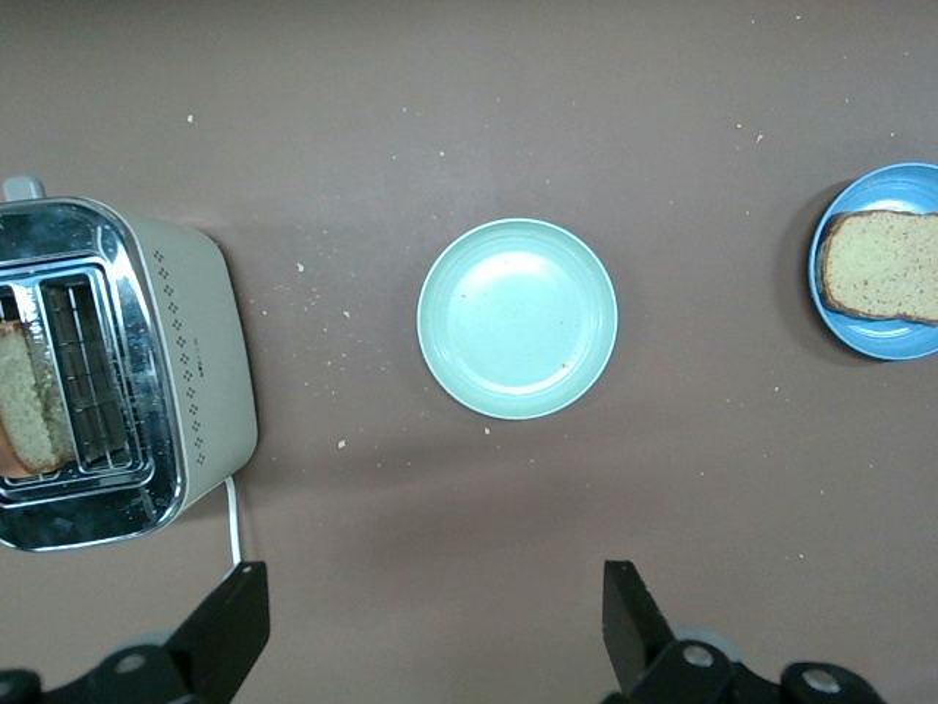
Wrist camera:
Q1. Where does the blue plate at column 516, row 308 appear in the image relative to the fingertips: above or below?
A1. above

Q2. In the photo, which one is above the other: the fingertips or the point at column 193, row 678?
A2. the fingertips

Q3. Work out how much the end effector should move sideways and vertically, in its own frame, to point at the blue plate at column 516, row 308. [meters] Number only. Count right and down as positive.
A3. 0.053, -0.076

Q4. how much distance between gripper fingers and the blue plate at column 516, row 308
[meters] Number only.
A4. 0.435

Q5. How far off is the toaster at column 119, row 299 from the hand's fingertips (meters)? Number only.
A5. 0.343

